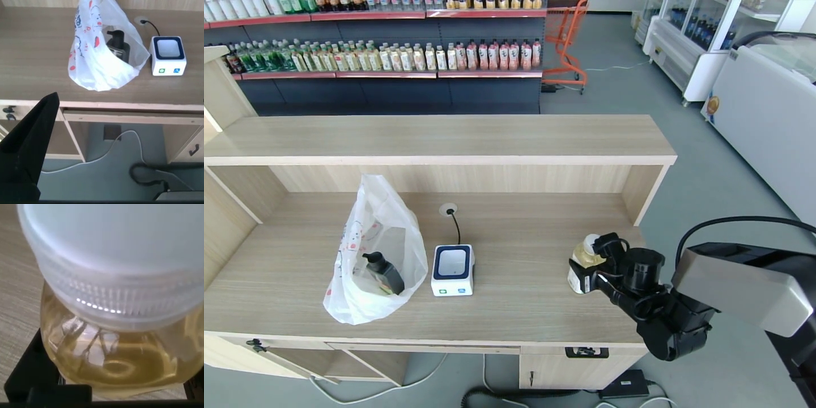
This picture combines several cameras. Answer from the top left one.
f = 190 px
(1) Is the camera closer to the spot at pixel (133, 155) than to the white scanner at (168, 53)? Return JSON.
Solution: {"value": false}
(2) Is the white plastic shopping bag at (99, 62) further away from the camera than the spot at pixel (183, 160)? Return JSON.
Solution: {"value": false}
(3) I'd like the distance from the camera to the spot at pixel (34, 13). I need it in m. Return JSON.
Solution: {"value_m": 0.769}
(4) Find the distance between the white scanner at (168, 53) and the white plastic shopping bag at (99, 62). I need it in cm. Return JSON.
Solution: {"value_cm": 21.3}
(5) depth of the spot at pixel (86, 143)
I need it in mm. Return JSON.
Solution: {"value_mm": 1131}
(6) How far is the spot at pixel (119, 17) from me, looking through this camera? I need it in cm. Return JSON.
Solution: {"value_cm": 60.5}
